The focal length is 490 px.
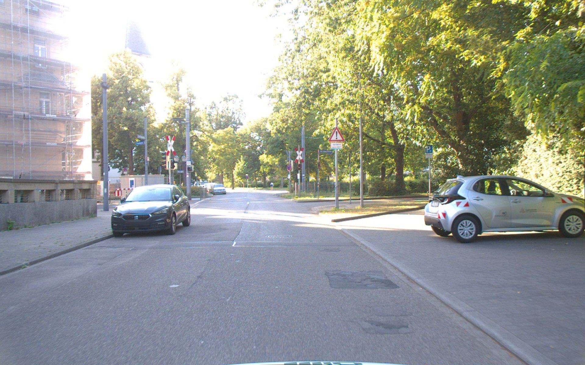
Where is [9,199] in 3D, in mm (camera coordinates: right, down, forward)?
(-8855, 571, 15160)

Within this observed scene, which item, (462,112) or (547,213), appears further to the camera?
(462,112)

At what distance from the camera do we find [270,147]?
57536 mm

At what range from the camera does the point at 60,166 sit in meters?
37.1

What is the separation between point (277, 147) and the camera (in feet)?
189

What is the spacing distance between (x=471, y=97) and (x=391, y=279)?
57.0 feet

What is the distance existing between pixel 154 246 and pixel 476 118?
1913 centimetres

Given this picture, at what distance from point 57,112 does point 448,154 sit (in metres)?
29.0

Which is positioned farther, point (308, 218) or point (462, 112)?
point (462, 112)

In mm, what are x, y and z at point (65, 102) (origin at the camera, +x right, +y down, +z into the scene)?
(-17718, -5642, 37537)

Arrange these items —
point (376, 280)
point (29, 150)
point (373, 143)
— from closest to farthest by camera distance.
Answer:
1. point (376, 280)
2. point (29, 150)
3. point (373, 143)

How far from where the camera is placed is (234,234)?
1437 centimetres

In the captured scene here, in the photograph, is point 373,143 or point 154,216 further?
point 373,143

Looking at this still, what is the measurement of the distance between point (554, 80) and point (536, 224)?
374cm

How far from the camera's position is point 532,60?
10.1 meters

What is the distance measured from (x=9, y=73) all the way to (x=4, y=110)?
264cm

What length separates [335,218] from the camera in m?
19.0

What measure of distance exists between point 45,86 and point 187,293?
36035mm

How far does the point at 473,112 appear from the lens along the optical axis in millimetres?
24838

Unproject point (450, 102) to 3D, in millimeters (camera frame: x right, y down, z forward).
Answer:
(7359, -3565, 23667)

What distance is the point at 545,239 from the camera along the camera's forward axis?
37.0 ft

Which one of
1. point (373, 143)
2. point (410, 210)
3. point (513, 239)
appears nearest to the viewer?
point (513, 239)

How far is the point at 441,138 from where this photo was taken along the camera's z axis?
26.0 meters
